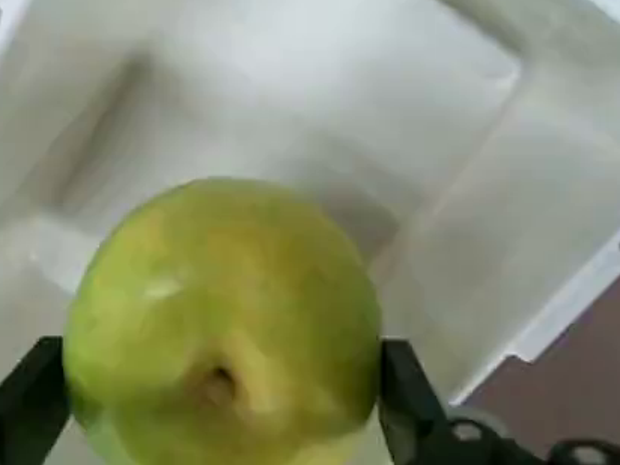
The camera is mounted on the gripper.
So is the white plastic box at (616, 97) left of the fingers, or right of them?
The white plastic box at (616, 97) lies to the gripper's right.
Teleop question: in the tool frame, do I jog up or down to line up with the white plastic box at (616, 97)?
In the end effector's frame, pointing straight at the white plastic box at (616, 97) requires the gripper to move up.
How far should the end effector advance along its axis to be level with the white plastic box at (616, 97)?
Counting only the direction the gripper points, the white plastic box at (616, 97) is ahead of the jaw tips by 0.7 cm.
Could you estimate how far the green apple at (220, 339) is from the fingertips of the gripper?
Measured at the fingertips, my distance to the green apple at (220, 339) is 4.0 cm.
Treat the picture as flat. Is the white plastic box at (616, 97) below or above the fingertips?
The white plastic box at (616, 97) appears above the fingertips in the picture.
